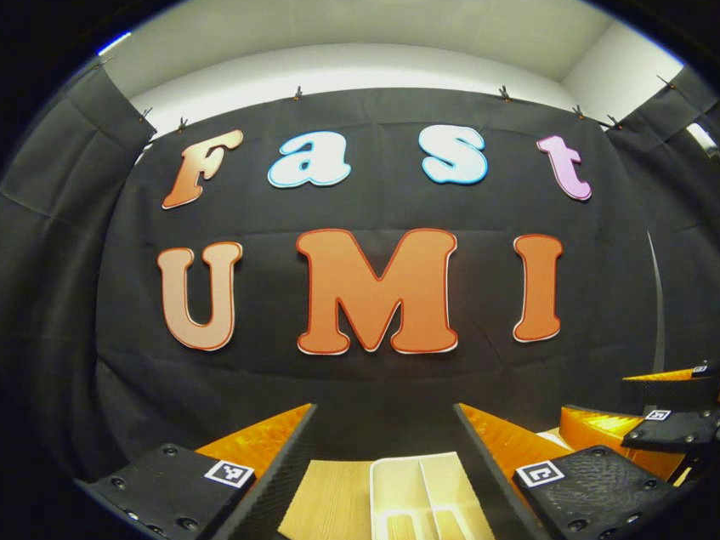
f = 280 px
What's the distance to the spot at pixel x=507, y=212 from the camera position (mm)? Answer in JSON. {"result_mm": 515}
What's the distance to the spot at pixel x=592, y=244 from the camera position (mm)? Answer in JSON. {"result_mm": 496}
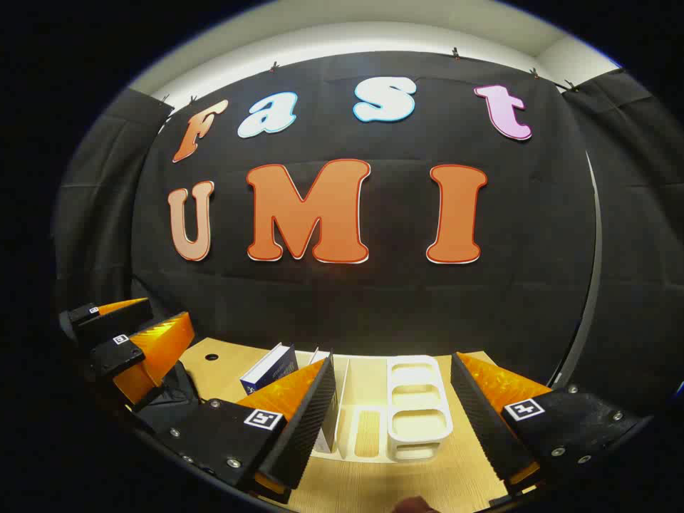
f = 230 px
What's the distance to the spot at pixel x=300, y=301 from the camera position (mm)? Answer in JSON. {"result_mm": 687}
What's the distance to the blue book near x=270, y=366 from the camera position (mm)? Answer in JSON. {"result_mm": 330}
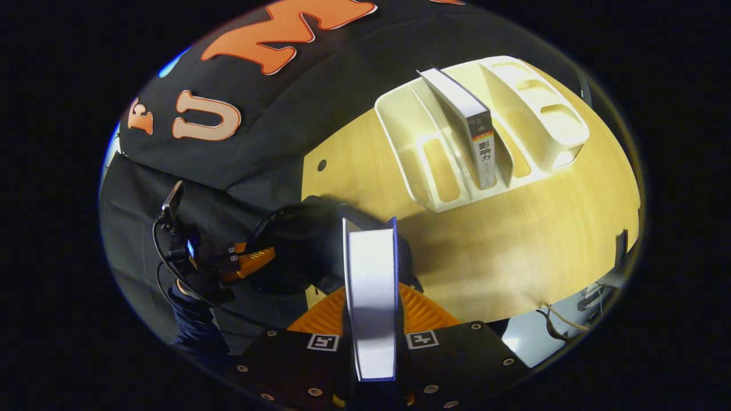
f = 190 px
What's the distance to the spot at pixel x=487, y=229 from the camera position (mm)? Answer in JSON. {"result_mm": 298}
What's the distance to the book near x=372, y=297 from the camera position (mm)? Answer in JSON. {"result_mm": 112}
